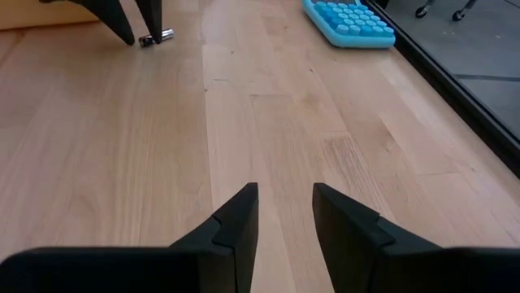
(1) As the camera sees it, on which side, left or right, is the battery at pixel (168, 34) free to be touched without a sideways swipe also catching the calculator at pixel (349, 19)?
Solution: left
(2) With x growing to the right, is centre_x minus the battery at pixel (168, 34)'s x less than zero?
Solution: no
